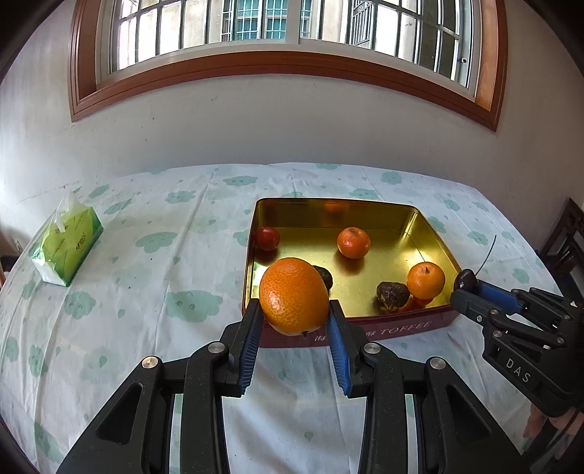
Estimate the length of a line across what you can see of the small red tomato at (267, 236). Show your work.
Physical size ≈ 2.9 cm
Edges: (267, 226), (267, 251)
Size in the image = 251 − 226 = 25 px
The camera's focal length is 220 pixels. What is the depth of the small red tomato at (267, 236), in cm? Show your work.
Distance = focal length × physical size / size in the image = 220 × 2.9 / 25 = 25.5 cm
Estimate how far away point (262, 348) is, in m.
0.189
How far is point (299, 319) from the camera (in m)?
0.101
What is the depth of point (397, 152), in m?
0.608
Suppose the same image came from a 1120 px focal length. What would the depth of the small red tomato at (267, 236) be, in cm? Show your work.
Distance = focal length × physical size / size in the image = 1120 × 2.9 / 25 = 129.9 cm
